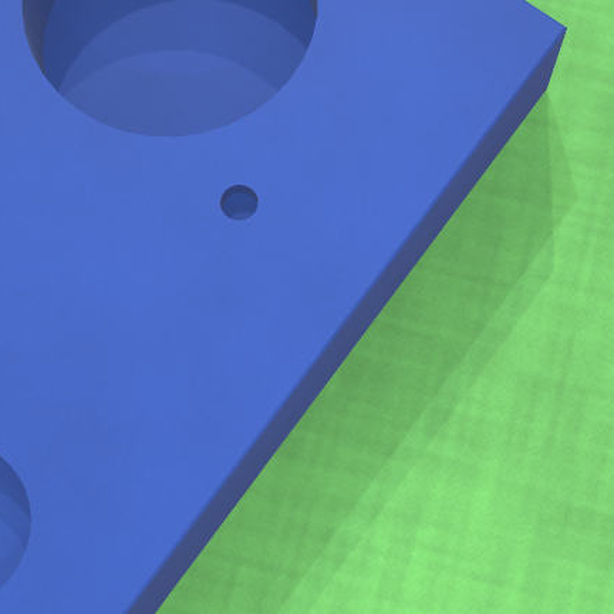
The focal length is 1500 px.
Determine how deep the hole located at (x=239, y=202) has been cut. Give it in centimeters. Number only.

0.4

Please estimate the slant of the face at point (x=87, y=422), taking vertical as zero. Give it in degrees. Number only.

90

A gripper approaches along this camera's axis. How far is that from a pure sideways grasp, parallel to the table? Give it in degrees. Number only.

74

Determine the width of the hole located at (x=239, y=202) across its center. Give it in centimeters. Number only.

0.7

